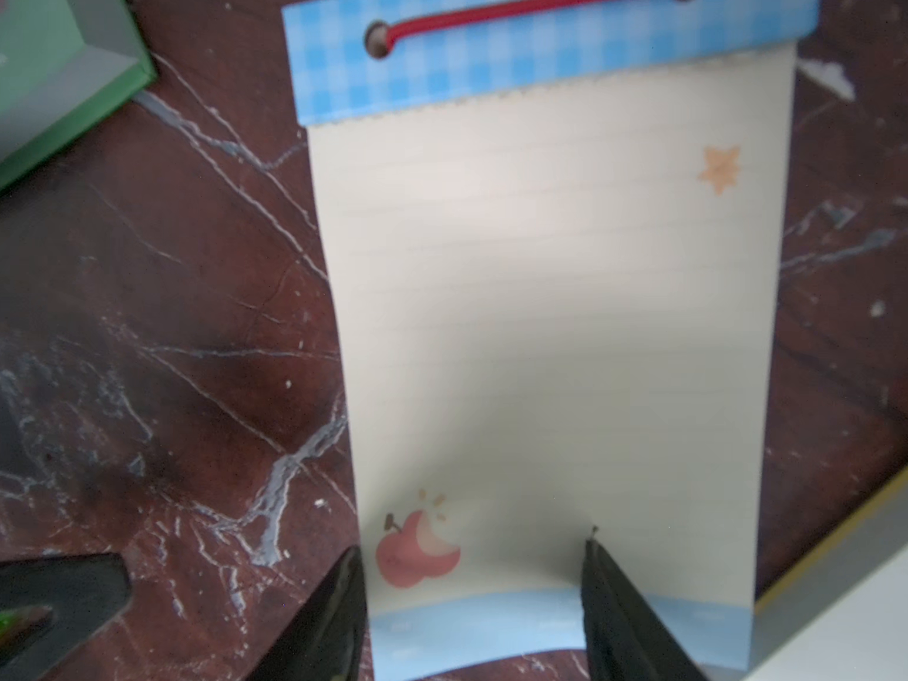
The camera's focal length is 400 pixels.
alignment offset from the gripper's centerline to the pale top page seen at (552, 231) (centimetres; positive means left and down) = (-1.6, -7.0)
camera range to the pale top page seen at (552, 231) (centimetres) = 7.9
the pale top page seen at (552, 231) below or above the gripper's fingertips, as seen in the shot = above
